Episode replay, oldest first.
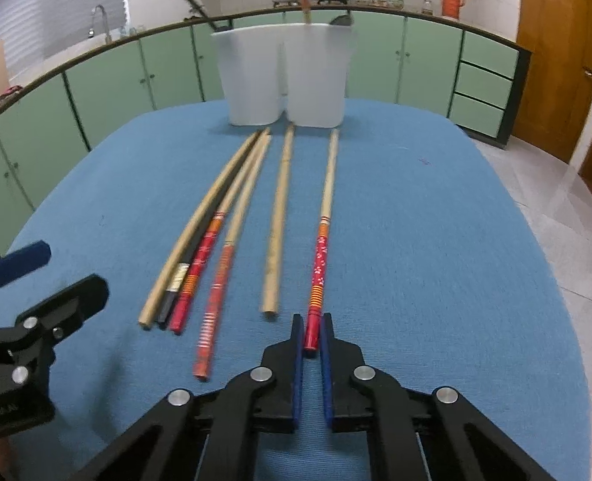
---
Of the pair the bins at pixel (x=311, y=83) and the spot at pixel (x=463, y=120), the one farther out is the spot at pixel (x=463, y=120).
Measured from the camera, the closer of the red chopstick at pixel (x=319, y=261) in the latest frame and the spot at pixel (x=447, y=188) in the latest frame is the red chopstick at pixel (x=319, y=261) in the latest frame.
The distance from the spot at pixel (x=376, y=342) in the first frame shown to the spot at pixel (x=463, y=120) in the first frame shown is 1.888 metres.
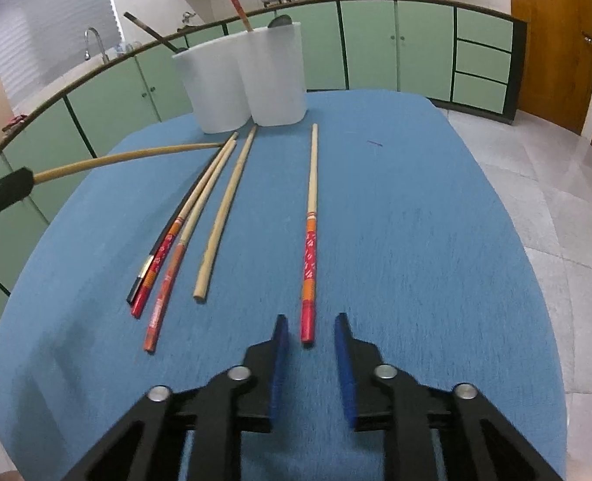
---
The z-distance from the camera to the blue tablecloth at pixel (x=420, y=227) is 0.159 metres.
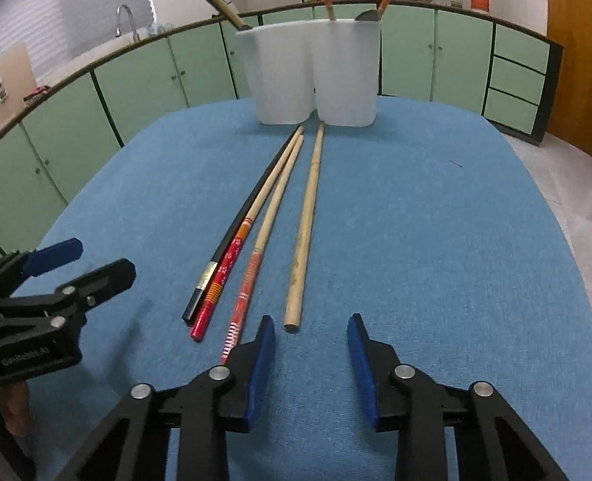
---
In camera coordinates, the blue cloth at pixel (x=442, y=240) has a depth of 0.151 metres.
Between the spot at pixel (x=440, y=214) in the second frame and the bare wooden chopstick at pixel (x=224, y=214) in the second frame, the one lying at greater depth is the bare wooden chopstick at pixel (x=224, y=214) in the second frame.
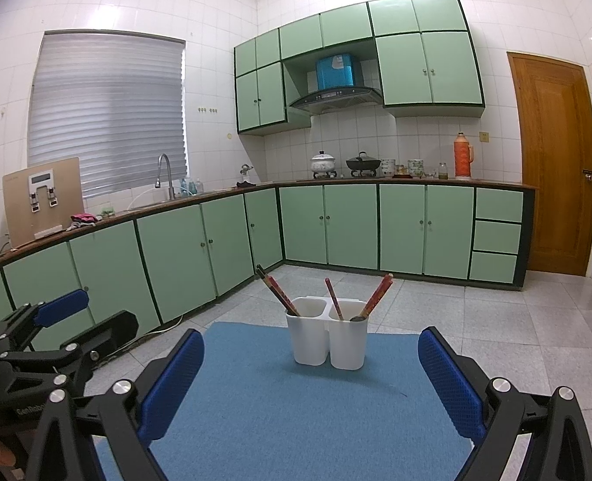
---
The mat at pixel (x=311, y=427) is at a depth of 0.340 metres.
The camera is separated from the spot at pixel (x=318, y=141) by 2.657 metres.
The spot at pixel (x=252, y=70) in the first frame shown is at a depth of 0.241 metres.
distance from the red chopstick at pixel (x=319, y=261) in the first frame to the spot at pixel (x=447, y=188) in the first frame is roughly 0.141 metres
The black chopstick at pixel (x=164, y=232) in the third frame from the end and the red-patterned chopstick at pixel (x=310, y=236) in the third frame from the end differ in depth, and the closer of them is the red-patterned chopstick.
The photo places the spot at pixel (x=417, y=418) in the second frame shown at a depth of 0.050 metres.
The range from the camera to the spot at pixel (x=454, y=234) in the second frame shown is 0.150 metres.
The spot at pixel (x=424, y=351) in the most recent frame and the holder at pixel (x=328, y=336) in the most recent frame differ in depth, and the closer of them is the spot at pixel (x=424, y=351) in the most recent frame.
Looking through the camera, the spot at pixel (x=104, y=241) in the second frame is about 0.218 metres away.
